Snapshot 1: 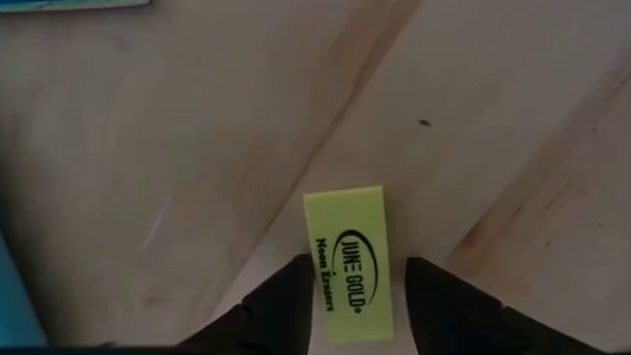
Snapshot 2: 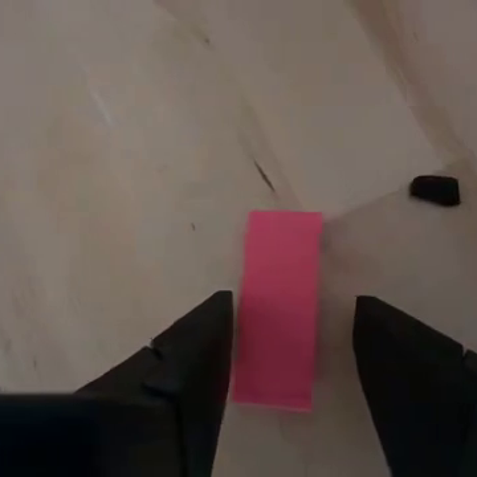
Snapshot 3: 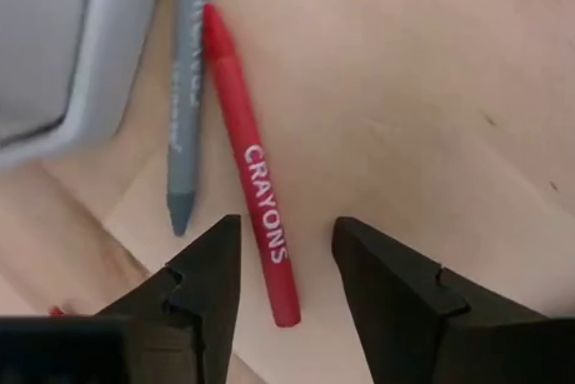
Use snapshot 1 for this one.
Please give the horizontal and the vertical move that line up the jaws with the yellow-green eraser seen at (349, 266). Left 4 mm, up 4 mm.
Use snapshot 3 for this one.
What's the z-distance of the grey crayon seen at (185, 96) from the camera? 98 mm.
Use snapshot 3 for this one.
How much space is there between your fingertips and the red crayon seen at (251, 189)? 19 mm.
